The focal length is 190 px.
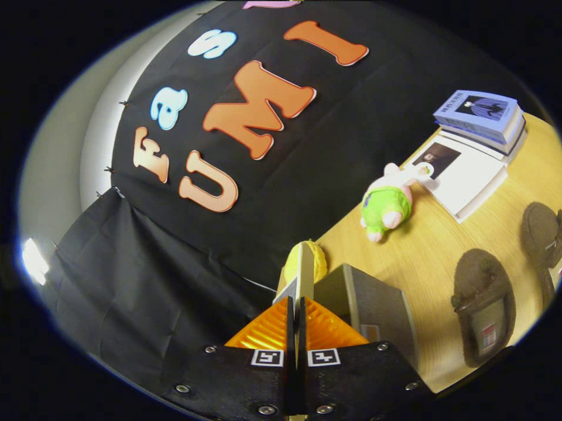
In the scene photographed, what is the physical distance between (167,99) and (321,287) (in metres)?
0.99

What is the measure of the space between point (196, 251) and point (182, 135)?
0.72 metres

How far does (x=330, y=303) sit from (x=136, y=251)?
1.07 meters

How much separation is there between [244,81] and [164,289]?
1134 millimetres

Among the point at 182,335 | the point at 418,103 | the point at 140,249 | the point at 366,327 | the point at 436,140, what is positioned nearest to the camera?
the point at 366,327

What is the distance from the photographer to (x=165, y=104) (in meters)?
0.63

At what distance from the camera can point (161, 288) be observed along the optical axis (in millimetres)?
785

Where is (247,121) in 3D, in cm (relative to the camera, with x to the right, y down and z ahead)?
(-12.7, -37.6, 63.0)

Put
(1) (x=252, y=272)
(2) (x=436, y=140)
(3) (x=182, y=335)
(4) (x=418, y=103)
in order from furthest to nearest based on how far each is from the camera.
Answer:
(1) (x=252, y=272)
(3) (x=182, y=335)
(4) (x=418, y=103)
(2) (x=436, y=140)

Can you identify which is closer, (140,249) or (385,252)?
(385,252)

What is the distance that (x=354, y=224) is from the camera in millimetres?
608

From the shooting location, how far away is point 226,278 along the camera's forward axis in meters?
1.01

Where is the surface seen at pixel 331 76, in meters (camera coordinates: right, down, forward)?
(0.154, -0.522, 0.474)

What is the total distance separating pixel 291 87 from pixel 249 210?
2.009 feet

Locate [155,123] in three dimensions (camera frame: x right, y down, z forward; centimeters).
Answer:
(-61.9, -49.0, 68.8)

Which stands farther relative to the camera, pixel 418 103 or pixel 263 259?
pixel 263 259

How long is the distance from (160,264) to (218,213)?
474mm

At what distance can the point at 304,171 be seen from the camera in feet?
2.31

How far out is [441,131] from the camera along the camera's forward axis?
364 mm

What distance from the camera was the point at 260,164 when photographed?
72.5 centimetres

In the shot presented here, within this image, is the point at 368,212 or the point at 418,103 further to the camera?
the point at 418,103

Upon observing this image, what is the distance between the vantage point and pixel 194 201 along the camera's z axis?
0.89 meters

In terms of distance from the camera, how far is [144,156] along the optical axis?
0.79 m
